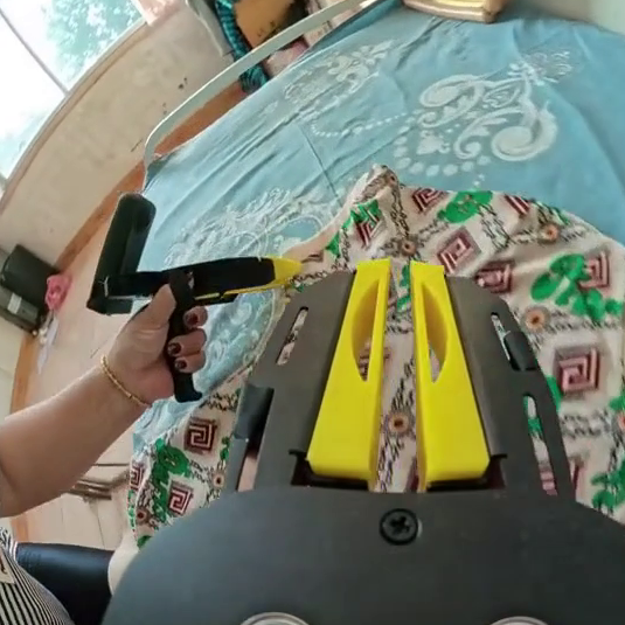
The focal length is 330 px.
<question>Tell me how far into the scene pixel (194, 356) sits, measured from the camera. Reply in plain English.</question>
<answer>Pixel (194, 356) has a depth from the camera of 325 millimeters.</answer>
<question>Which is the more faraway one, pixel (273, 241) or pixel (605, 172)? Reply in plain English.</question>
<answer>Of pixel (273, 241) and pixel (605, 172), the camera is farther from pixel (273, 241).</answer>
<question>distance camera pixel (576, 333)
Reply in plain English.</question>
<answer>The depth of pixel (576, 333) is 213 millimeters.</answer>
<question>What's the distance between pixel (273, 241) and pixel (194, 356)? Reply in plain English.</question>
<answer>Going straight from pixel (273, 241) to pixel (194, 356) covers 227 millimeters.</answer>
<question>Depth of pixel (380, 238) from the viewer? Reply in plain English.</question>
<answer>As far as I can tell, pixel (380, 238) is 355 millimeters from the camera.</answer>
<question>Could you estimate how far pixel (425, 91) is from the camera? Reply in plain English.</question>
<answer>The photo places pixel (425, 91) at a depth of 459 millimeters.</answer>
